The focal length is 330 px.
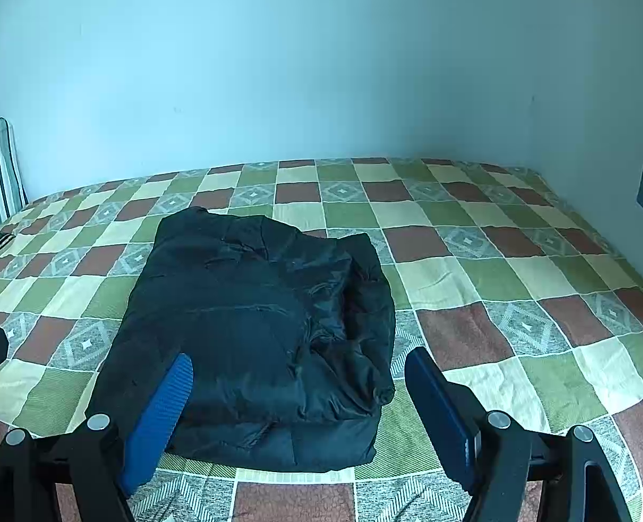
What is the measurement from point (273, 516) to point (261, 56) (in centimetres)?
95.6

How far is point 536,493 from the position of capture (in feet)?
0.60

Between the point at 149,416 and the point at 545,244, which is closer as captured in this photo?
the point at 149,416

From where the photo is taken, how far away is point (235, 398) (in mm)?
204

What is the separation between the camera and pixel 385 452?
0.822 feet

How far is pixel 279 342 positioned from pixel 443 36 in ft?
3.04

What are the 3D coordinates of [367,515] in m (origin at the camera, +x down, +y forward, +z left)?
(0.201, 0.199, -0.041)

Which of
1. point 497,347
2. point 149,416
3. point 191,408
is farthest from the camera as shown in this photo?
point 497,347

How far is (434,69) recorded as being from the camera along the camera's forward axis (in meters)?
0.77

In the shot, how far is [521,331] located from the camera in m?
0.35

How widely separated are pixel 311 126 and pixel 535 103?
730 millimetres

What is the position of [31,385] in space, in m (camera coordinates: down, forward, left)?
(0.163, 0.276, 0.377)

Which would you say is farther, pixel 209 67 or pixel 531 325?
pixel 209 67

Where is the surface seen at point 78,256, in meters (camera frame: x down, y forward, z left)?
(-0.014, 0.543, 0.504)

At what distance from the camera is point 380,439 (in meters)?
0.26

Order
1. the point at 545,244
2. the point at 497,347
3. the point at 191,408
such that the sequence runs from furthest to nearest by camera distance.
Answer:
the point at 545,244, the point at 497,347, the point at 191,408

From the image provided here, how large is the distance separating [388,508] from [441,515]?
0.150ft

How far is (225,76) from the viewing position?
2.563ft

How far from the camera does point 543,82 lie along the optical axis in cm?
71.3

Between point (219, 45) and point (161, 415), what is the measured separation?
948 millimetres

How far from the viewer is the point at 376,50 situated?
2.461 feet

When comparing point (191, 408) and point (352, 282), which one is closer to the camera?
point (191, 408)

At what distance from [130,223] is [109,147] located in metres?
0.45
